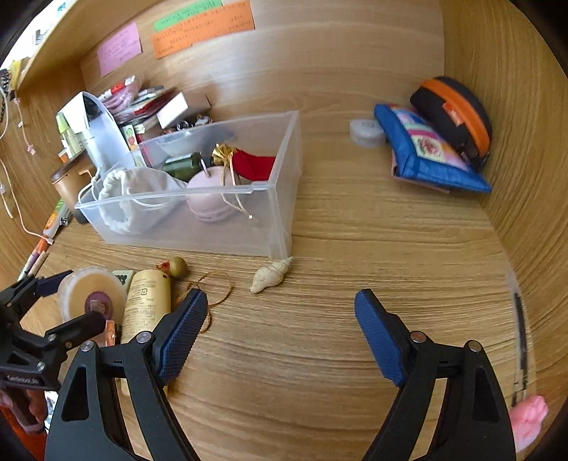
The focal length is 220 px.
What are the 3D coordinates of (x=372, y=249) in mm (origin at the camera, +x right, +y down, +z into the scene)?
(79, 11, 179)

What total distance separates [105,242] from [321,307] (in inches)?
11.53

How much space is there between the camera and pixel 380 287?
0.504ft

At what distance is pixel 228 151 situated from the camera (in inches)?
8.61

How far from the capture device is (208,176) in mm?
208

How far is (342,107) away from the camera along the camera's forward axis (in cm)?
32.0

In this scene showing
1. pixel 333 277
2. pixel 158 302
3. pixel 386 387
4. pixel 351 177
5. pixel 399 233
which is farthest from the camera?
pixel 351 177

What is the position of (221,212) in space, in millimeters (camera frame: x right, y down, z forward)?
(-41, -17, 149)

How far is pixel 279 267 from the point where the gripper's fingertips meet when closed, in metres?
0.037

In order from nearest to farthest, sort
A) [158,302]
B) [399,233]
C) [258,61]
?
[158,302]
[399,233]
[258,61]

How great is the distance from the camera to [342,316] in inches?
5.63

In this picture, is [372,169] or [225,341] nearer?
[225,341]

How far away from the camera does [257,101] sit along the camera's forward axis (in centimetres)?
33.8

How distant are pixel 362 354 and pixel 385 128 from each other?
0.275 m

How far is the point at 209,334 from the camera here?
0.144 m

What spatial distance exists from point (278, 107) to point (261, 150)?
135 mm

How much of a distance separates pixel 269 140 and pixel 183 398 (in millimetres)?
283

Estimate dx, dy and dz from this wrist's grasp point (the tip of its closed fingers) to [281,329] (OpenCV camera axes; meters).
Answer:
(0.000, 0.028, 0.013)

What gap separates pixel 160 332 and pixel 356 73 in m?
0.399

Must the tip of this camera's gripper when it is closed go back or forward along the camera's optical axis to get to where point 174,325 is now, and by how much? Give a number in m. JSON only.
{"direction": "back", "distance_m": 0.054}

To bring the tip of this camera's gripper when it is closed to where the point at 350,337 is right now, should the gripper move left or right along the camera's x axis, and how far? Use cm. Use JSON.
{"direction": "right", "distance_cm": 4.6}

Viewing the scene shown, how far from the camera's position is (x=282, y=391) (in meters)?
0.112

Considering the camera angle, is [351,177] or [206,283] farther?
[351,177]

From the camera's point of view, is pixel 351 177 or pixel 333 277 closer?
pixel 333 277

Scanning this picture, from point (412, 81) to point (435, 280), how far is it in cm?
32.4

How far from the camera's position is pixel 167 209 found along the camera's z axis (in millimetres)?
157

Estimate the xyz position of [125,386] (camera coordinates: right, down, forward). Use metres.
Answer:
(-0.122, 0.118, 0.109)
